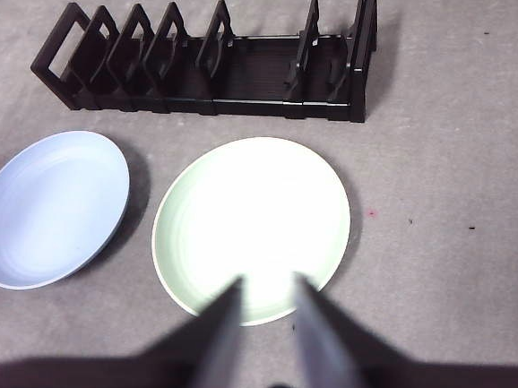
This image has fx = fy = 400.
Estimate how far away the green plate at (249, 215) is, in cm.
41.9
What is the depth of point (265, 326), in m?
0.371
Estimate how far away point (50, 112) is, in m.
0.565
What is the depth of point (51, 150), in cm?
50.9
